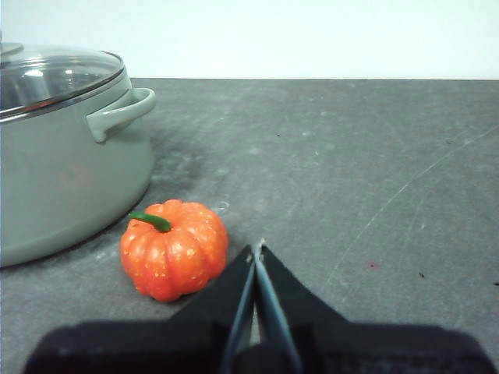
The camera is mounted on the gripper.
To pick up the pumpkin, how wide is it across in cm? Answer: Approximately 8.0 centimetres.
